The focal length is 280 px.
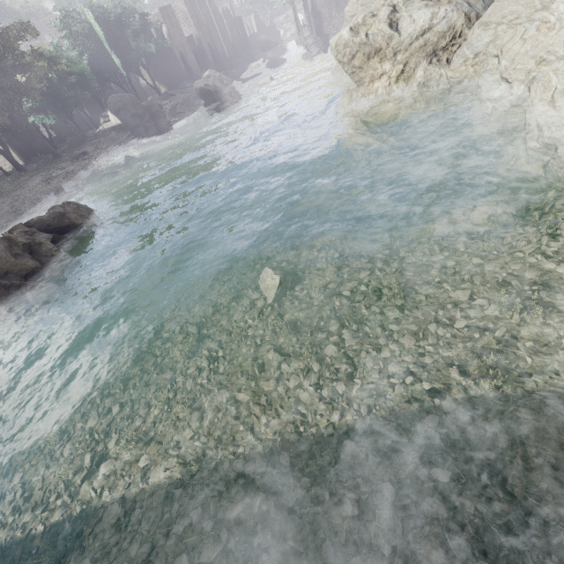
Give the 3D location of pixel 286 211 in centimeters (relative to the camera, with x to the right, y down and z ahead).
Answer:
(14, -203, 819)

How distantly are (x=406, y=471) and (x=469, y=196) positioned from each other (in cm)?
657

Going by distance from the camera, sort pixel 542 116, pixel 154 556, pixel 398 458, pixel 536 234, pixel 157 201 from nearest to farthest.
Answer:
pixel 398 458 < pixel 154 556 < pixel 536 234 < pixel 542 116 < pixel 157 201

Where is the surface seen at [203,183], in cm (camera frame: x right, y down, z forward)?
(-366, -456, 1309)

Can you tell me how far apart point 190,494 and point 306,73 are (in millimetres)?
31932

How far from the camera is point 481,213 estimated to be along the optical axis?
16.0 ft

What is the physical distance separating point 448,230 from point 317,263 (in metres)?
2.60

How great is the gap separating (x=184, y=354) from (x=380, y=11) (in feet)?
35.4

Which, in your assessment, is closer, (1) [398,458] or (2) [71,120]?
(1) [398,458]

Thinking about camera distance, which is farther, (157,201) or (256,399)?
(157,201)

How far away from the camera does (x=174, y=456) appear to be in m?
3.81

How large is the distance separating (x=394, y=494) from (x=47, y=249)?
32.5ft

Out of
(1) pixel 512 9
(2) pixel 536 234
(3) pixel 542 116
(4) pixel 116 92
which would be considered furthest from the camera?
(4) pixel 116 92

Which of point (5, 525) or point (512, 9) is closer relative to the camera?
point (5, 525)

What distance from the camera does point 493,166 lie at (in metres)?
6.25

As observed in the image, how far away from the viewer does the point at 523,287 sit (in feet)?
11.9

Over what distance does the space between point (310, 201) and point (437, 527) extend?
302 inches

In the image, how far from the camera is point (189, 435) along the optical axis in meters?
3.97

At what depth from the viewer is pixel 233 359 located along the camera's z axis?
463cm

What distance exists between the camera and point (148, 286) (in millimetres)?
7574

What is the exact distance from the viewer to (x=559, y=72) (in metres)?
5.11

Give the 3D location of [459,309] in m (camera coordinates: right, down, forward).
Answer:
(2.37, 0.37, 3.77)

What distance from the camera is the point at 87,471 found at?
166 inches
